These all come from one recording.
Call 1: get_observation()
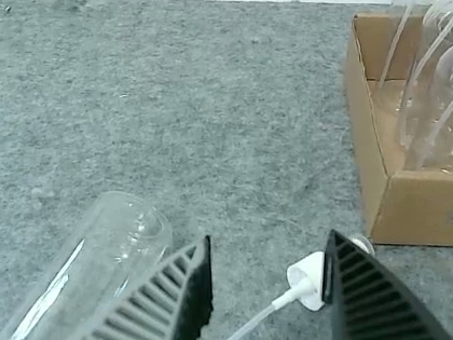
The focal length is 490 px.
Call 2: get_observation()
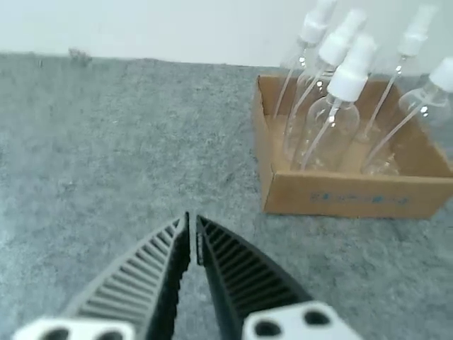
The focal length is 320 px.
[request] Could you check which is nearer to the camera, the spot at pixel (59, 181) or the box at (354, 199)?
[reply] The box at (354, 199)
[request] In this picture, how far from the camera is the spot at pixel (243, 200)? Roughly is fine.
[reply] About 31 centimeters
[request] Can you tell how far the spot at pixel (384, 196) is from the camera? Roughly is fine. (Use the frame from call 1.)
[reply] About 23 centimeters
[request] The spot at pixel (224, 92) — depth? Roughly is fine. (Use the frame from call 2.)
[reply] About 44 centimeters
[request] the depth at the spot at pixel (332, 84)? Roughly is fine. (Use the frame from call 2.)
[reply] About 23 centimeters
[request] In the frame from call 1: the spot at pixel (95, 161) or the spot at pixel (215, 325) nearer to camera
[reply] The spot at pixel (215, 325)
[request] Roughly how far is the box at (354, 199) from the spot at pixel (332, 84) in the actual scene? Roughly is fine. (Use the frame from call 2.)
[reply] About 10 centimeters
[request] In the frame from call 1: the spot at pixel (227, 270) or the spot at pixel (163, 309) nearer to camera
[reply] The spot at pixel (163, 309)
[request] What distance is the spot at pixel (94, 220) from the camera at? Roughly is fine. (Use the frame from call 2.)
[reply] About 29 centimeters
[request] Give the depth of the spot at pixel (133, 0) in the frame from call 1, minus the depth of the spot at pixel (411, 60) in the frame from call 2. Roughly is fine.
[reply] 17 centimeters
